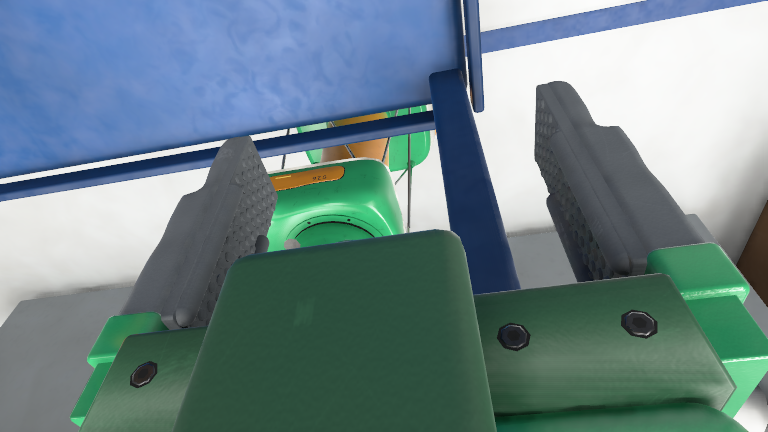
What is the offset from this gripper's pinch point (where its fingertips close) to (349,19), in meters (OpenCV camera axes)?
(-0.046, -0.215, 0.391)

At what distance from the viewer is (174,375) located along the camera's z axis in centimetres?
7.4

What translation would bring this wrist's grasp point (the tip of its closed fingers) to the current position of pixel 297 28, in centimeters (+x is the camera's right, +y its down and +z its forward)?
(-11.0, -20.7, 39.8)

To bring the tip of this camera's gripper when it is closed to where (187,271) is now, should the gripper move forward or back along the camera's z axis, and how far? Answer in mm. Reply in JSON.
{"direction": "back", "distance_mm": 48}

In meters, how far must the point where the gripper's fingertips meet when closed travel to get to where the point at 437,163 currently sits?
1.612

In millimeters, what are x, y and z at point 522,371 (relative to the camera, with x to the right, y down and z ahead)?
(19, 22, 63)

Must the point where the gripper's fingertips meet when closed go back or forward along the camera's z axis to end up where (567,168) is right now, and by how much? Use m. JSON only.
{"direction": "back", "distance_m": 0.046}

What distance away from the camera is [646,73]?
1.494 metres

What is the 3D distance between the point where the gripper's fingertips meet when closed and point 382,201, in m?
0.608

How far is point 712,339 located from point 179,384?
8.6 cm

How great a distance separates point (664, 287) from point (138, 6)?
63.6 cm

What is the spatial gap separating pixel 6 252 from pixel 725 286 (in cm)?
273.9

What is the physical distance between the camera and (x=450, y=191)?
40.8cm

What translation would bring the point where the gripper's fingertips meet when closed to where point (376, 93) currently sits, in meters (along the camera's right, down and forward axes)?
(-0.014, -0.142, 0.455)

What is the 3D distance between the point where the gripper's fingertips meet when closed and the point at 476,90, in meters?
0.449

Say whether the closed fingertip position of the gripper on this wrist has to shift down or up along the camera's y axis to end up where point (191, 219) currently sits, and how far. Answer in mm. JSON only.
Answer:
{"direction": "down", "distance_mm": 25}

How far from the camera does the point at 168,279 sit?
0.106 metres

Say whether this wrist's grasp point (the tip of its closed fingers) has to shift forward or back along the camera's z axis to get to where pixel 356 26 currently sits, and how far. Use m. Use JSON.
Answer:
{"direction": "forward", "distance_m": 0.396}

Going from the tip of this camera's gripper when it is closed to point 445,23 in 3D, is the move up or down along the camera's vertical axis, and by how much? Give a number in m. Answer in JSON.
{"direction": "up", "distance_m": 0.211}

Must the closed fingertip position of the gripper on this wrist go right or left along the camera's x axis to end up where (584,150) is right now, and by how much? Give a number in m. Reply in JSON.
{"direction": "right", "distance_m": 0.046}
